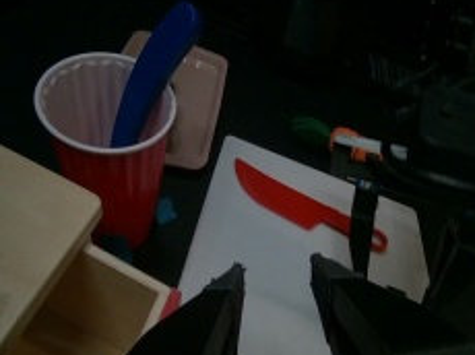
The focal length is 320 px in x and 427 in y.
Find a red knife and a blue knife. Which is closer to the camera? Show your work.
Red knife: at (288, 197), depth ≈ 39.2 cm
Blue knife: at (160, 77), depth ≈ 25.6 cm
Compare the depths: 25.6 < 39.2
Closer: blue knife
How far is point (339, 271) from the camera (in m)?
0.122
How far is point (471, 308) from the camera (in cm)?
38.6
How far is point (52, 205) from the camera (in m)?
0.182
